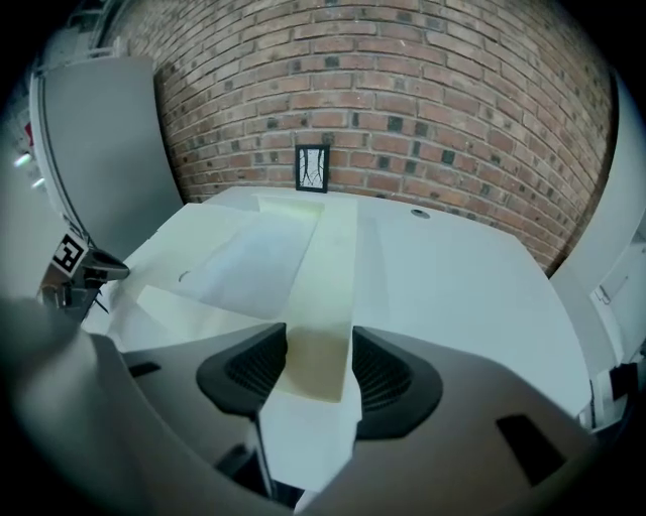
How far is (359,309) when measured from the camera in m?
0.188

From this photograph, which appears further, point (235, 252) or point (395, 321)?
point (235, 252)

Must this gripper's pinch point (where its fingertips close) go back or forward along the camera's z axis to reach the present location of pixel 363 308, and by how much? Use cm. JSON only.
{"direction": "forward", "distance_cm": 8.3}

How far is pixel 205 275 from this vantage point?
21.4 cm

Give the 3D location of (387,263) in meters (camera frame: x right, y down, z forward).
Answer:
(0.114, 0.017, 0.251)

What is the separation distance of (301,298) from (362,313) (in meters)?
0.097

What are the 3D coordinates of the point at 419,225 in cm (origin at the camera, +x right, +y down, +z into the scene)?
(25.2, -7.4, 34.8)

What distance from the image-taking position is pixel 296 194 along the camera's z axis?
19.34 inches

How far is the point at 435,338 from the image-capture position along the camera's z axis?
151 millimetres

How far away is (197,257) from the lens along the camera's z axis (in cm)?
24.3

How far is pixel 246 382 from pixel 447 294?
0.905 ft

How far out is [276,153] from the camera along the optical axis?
468mm

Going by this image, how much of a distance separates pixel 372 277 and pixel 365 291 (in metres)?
0.030

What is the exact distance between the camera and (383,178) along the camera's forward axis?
1.442ft

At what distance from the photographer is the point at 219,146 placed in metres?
0.481

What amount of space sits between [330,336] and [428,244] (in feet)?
0.987

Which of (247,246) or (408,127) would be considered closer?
(247,246)

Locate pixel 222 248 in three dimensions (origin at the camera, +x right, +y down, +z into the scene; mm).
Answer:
(-188, -11, 263)

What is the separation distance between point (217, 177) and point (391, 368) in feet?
2.746

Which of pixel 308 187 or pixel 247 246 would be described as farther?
pixel 308 187

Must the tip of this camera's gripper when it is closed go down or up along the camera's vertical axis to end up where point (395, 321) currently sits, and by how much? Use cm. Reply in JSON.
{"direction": "down", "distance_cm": 3.4}

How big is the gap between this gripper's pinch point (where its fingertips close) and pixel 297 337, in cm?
1.8

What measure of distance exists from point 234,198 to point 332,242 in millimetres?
474

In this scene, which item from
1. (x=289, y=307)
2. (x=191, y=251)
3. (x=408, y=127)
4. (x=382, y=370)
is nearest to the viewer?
(x=382, y=370)

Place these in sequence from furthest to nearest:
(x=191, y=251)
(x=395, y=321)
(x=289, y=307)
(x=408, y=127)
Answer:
(x=408, y=127)
(x=191, y=251)
(x=395, y=321)
(x=289, y=307)

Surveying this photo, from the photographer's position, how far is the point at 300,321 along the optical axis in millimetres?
118

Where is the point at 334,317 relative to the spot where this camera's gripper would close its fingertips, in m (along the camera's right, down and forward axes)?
(0.018, 0.000, 0.013)
